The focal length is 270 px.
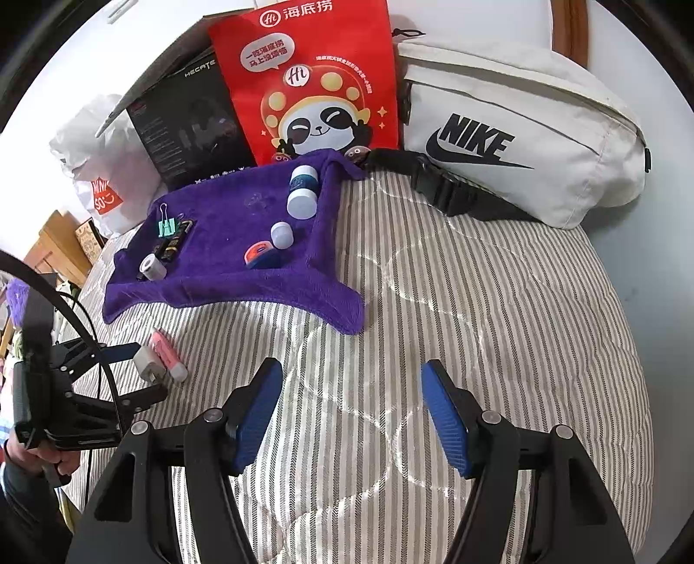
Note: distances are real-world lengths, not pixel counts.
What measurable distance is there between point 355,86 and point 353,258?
9.24 inches

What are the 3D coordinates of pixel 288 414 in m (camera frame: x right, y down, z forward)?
(-0.050, 0.093, 0.190)

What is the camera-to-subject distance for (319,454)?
16.8cm

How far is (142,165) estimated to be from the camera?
0.34 meters

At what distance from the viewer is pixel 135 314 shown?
0.907ft

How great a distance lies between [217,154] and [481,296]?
1.451 ft

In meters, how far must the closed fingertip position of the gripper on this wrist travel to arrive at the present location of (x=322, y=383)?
0.08

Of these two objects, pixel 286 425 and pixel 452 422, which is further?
pixel 286 425

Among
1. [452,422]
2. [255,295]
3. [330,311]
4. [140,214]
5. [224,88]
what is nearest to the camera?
[452,422]

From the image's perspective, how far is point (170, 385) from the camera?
0.21 m

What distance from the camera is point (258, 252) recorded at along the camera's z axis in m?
0.26

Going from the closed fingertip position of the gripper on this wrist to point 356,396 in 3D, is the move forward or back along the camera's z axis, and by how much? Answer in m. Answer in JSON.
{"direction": "forward", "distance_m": 0.062}

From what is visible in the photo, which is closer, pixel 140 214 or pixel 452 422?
pixel 452 422

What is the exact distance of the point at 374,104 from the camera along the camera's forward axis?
0.29 metres

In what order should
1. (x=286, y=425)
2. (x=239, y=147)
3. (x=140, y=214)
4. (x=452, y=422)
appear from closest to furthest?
1. (x=452, y=422)
2. (x=286, y=425)
3. (x=239, y=147)
4. (x=140, y=214)

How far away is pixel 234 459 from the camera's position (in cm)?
6.1

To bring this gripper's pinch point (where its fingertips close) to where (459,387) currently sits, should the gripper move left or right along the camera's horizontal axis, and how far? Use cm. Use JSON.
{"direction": "right", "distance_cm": 8.1}

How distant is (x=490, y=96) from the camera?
7.97 inches

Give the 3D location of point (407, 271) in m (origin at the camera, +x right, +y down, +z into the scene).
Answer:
(0.052, -0.022, 0.248)

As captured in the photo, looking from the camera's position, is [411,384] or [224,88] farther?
[224,88]

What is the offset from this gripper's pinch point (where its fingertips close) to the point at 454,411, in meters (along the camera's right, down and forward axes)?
(0.033, 0.002, -0.051)

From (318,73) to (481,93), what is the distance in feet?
0.67

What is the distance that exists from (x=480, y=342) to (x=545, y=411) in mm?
84

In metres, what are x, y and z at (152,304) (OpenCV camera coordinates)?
(-0.262, 0.013, 0.279)

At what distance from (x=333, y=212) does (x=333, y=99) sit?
0.17m

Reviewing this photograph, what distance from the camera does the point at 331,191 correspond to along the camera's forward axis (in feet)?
0.95

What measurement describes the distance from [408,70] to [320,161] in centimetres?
17.7
